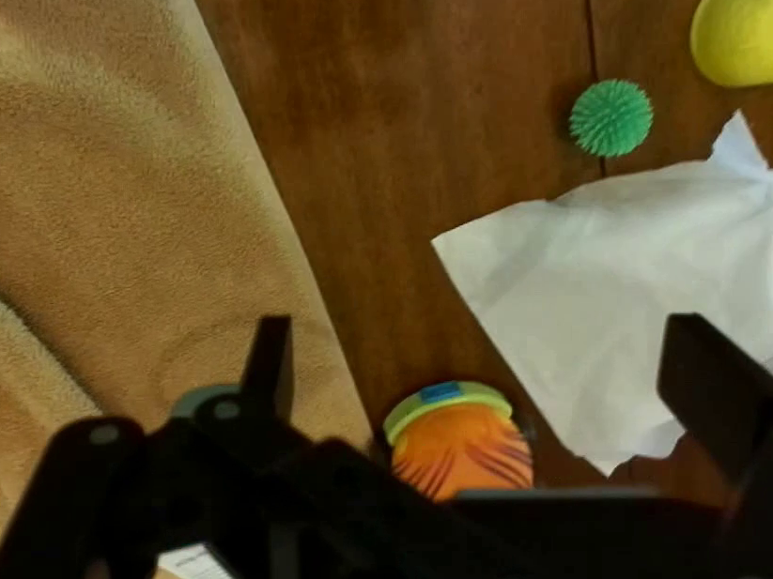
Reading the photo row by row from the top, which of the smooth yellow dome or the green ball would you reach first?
the smooth yellow dome

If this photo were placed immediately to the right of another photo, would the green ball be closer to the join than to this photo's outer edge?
no

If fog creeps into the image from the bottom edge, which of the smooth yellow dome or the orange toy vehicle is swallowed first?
the orange toy vehicle

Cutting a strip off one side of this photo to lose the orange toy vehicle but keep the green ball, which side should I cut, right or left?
left

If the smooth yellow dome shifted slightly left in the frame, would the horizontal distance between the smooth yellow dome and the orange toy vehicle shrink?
yes

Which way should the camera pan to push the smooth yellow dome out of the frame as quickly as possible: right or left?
left

